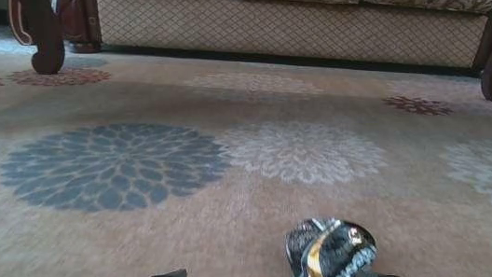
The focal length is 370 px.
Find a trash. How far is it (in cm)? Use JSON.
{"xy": [329, 255], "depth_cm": 37.1}
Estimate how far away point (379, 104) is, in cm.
107.8
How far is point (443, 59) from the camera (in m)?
1.587
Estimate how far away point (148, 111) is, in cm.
89.0
